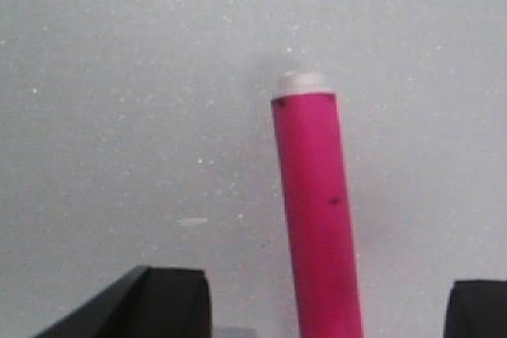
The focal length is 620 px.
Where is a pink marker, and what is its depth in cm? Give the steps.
Location: (304, 108)
Edges: (297, 294), (357, 287)
Size in the image = √((357 − 297)² + (294 − 287)²) = 60 px
Actual size ≈ 1.5 cm
Depth = focal length × actual size / size in the image = 620 × 1.5 / 60 = 15.5 cm
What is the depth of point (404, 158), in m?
0.162
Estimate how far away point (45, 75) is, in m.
0.157
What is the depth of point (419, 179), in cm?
16.2
